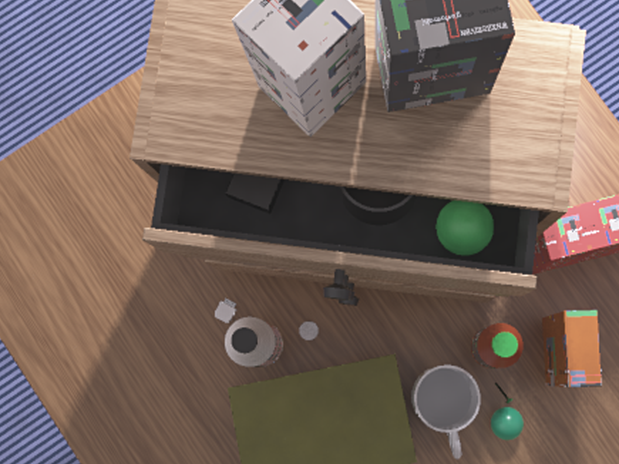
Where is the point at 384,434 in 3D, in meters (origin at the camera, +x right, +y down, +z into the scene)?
(0.095, 0.255, 1.398)

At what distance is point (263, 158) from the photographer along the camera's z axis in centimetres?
102.2

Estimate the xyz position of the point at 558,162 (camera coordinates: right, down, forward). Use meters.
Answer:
(0.228, -0.063, 1.005)

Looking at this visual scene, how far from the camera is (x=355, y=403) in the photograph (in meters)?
1.41

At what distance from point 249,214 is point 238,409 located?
1.208ft

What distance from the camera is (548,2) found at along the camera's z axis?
97.72 inches

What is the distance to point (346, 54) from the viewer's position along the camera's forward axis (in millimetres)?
883

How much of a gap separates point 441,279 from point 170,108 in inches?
11.72

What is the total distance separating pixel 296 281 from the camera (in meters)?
1.51

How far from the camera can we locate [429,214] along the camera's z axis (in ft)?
3.69

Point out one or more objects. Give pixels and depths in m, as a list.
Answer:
- bottle [254,342]: 1.306 m
- mug [446,402]: 1.471 m
- box [604,228]: 1.284 m

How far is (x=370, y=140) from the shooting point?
3.341ft

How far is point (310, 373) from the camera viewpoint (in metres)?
1.41
